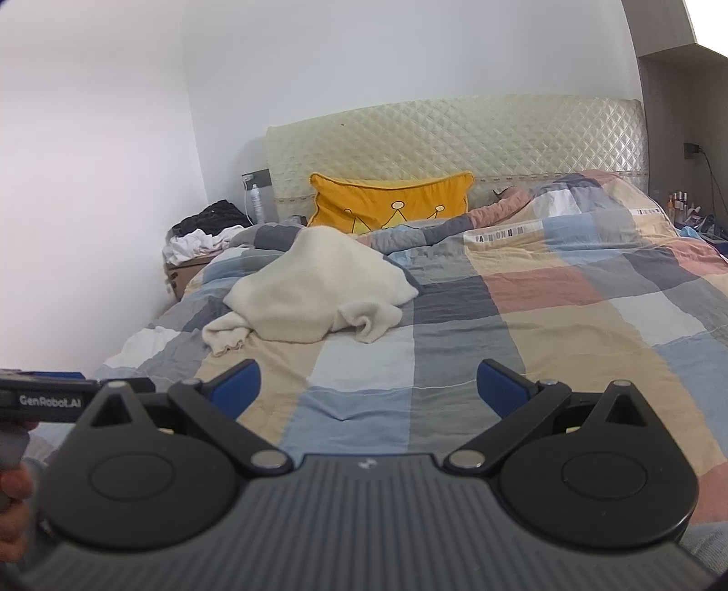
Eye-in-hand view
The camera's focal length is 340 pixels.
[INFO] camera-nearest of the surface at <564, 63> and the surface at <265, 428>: surface at <265, 428>
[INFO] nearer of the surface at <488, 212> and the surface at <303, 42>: surface at <488, 212>
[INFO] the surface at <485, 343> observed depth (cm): 53
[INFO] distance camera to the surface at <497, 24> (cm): 118
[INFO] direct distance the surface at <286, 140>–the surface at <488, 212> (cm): 102
